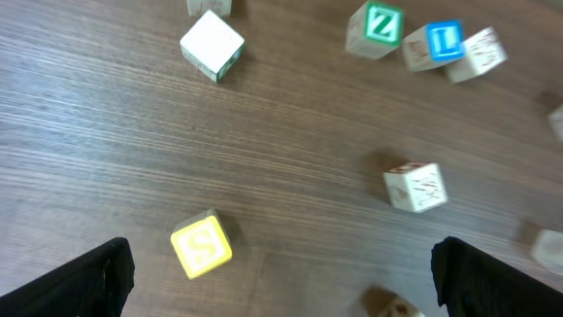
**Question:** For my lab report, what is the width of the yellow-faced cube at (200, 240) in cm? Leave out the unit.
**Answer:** 3.1

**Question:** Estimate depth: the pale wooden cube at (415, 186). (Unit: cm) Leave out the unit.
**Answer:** 23.0

